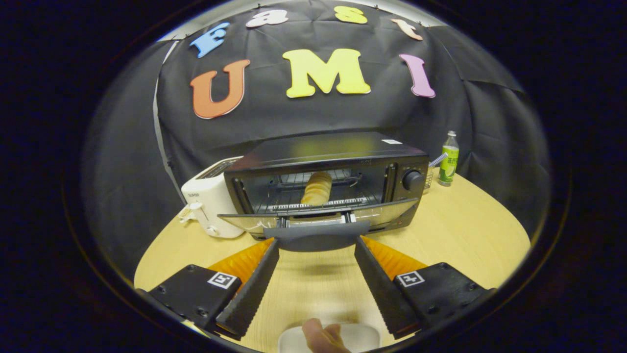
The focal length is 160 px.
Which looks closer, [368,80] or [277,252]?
[277,252]

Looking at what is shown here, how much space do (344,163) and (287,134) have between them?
1.432 ft

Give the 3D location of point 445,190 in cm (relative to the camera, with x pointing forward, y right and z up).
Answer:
(39.4, 41.1, -2.9)

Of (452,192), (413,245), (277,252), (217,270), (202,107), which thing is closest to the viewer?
(217,270)

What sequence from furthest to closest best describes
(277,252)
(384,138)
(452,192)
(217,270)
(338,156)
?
(452,192)
(384,138)
(338,156)
(277,252)
(217,270)

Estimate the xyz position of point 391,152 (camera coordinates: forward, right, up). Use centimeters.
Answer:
(21.8, 11.1, 5.3)

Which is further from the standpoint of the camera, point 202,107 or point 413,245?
point 202,107

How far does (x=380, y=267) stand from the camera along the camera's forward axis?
3.48 inches

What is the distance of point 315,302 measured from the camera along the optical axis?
0.176 metres

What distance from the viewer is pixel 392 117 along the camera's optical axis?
568 mm

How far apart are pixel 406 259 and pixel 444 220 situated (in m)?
0.311

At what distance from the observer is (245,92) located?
50.6cm

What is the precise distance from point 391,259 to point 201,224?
387 mm

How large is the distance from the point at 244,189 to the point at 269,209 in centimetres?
11.0

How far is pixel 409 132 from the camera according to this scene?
1.960 feet

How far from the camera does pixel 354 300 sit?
17.3 centimetres

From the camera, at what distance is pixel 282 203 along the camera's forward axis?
0.360 metres

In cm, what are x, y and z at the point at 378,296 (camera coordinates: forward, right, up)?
(7.3, 4.0, -8.5)

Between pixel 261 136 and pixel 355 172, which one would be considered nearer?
pixel 355 172

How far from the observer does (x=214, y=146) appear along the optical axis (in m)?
0.568

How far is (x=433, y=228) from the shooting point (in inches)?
10.91

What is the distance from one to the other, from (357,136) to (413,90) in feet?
1.722

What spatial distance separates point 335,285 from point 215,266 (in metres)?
0.201
